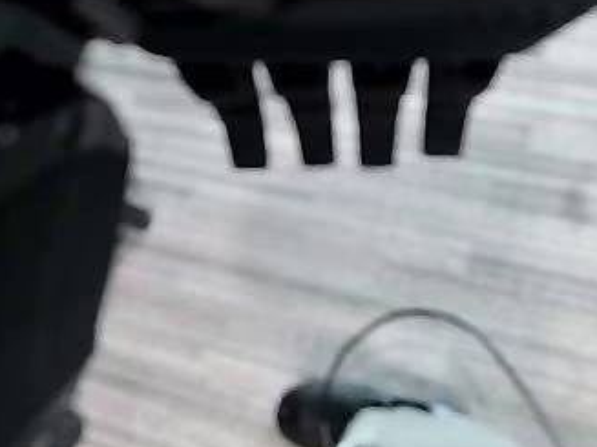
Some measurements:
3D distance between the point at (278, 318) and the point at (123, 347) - 18.5 centimetres
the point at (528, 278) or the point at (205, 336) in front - the point at (528, 278)
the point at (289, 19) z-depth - 6.6 centimetres
